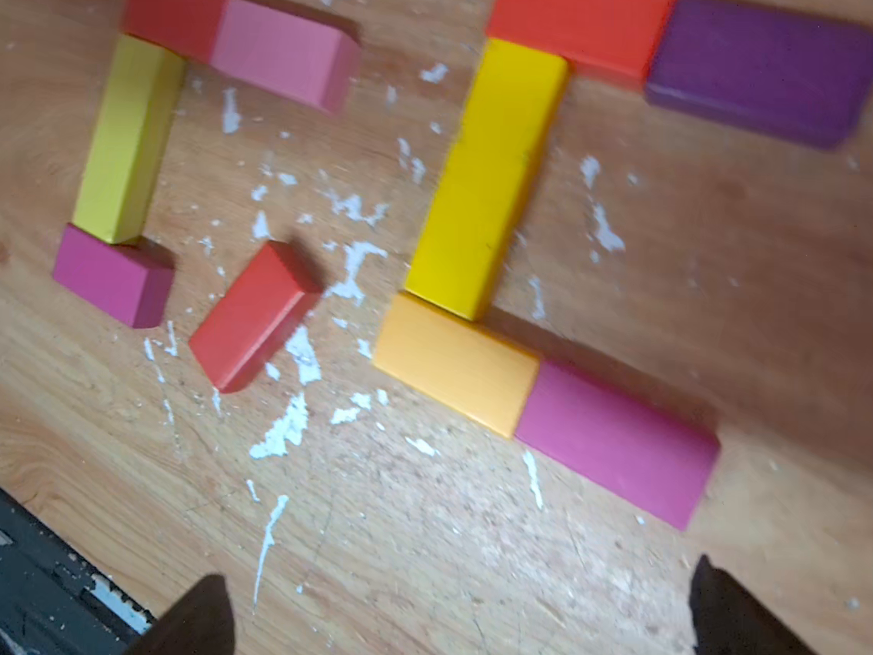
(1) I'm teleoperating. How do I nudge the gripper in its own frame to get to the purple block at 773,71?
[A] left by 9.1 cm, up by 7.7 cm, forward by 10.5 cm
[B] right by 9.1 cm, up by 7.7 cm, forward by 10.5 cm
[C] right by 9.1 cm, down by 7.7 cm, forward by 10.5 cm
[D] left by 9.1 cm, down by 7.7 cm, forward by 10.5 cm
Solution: [B] right by 9.1 cm, up by 7.7 cm, forward by 10.5 cm
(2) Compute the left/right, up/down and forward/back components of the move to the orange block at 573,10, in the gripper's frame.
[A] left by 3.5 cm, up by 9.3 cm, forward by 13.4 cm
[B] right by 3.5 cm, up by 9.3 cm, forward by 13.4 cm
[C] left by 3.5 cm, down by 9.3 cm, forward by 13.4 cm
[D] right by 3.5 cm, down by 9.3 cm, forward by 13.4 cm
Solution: [B] right by 3.5 cm, up by 9.3 cm, forward by 13.4 cm
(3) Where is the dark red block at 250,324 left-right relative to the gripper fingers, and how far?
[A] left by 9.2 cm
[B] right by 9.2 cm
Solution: [A] left by 9.2 cm
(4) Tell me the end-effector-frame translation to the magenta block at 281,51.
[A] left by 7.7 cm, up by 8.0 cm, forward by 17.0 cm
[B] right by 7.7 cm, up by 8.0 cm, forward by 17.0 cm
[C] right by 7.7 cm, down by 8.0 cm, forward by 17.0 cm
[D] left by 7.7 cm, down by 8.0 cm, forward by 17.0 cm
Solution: [A] left by 7.7 cm, up by 8.0 cm, forward by 17.0 cm
